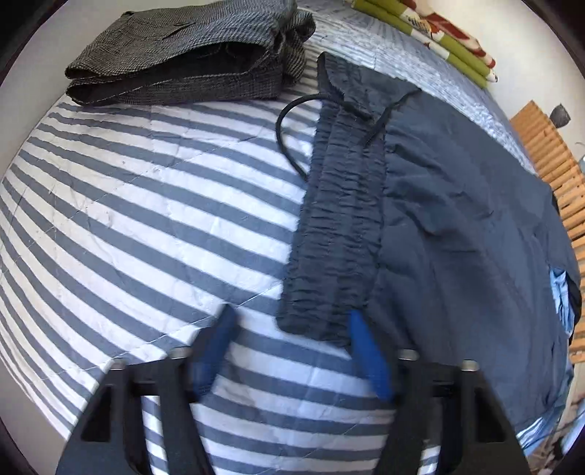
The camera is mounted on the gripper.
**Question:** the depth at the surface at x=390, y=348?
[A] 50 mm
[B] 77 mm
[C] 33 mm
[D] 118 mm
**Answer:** [B] 77 mm

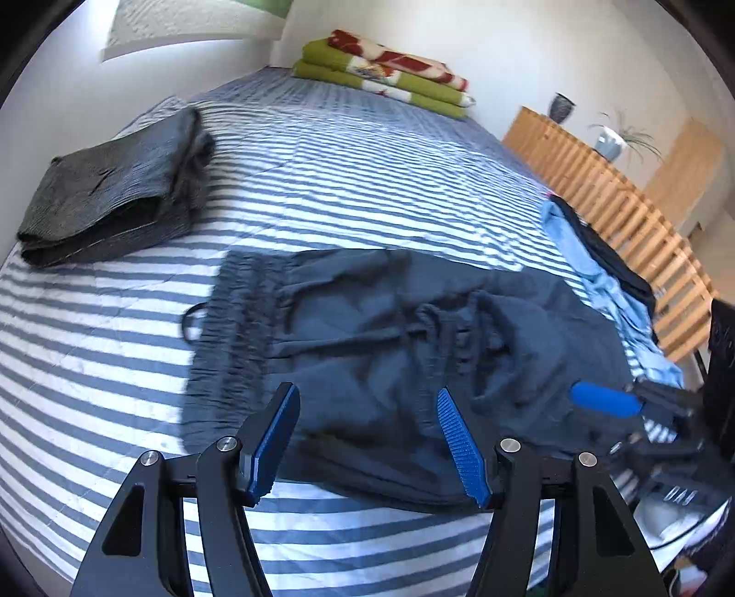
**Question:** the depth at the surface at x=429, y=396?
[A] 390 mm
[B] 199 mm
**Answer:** [B] 199 mm

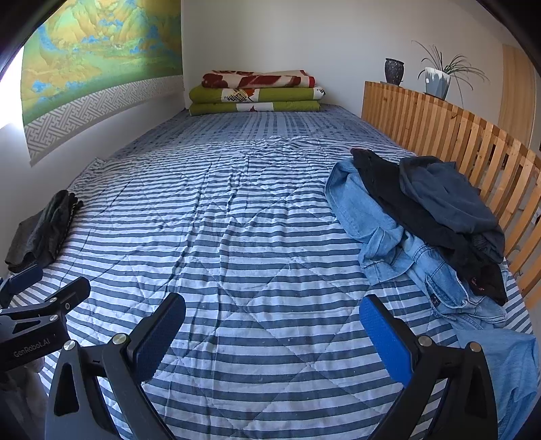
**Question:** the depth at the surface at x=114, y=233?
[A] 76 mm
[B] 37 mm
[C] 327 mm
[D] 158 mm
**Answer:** [C] 327 mm

